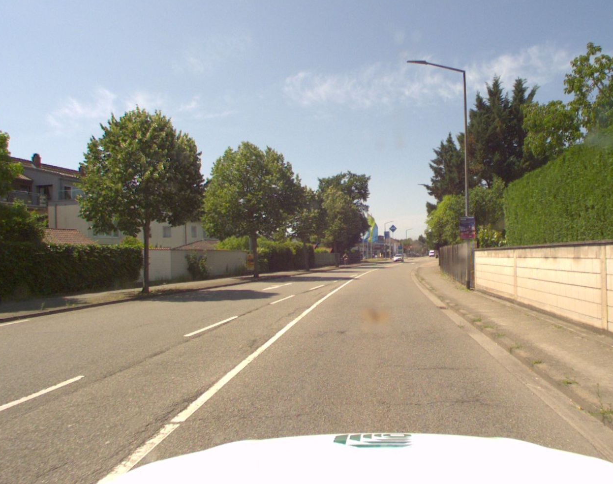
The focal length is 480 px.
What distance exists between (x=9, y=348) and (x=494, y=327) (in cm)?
853

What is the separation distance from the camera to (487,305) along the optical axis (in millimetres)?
12413

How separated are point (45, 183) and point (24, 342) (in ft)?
133

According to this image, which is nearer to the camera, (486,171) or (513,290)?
(513,290)

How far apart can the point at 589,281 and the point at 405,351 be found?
355 cm

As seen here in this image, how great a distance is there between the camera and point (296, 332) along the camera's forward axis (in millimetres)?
9417

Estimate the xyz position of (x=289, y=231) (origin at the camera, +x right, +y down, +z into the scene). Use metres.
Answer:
(-1.23, -0.85, 42.31)

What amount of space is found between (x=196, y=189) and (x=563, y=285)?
1476 centimetres

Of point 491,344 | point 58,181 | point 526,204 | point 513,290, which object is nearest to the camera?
point 491,344

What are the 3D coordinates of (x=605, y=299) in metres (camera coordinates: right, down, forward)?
(4.86, 0.93, 7.14)

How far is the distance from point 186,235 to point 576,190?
60.3 meters

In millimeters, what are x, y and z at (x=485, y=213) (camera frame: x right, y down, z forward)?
(8927, -1367, 22528)

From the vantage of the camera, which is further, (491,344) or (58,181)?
(58,181)

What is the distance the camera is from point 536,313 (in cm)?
1024

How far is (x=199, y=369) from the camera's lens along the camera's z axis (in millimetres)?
6596

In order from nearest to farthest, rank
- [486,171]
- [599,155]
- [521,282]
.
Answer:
[599,155]
[521,282]
[486,171]

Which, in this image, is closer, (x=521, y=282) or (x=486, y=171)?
(x=521, y=282)

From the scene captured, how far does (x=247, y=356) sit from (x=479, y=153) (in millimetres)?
31107

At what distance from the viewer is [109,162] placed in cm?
1816

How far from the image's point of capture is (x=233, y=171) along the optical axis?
1198 inches

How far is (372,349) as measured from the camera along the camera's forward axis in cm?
753

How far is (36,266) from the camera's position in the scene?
19.6m

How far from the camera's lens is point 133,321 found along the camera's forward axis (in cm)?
1192
